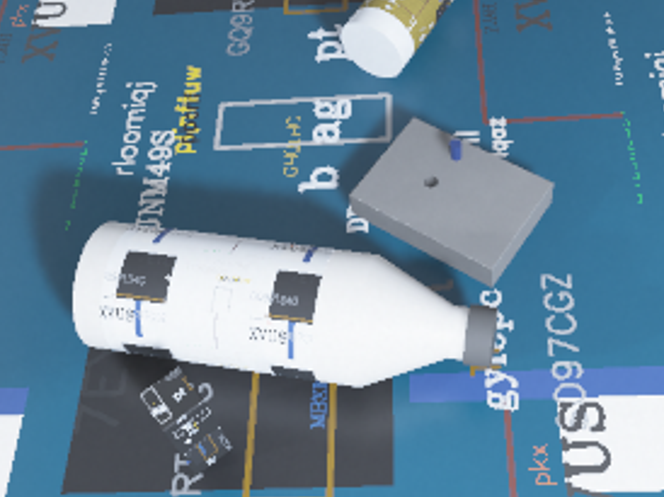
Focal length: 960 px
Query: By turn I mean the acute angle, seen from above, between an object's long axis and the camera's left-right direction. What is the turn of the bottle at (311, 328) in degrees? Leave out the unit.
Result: 13
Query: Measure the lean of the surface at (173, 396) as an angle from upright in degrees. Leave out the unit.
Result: 90
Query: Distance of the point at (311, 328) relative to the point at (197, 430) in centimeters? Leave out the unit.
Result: 7
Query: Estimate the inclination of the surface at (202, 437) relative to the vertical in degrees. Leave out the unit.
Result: 0
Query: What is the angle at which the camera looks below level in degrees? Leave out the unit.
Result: 57
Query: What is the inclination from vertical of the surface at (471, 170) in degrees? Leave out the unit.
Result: 89
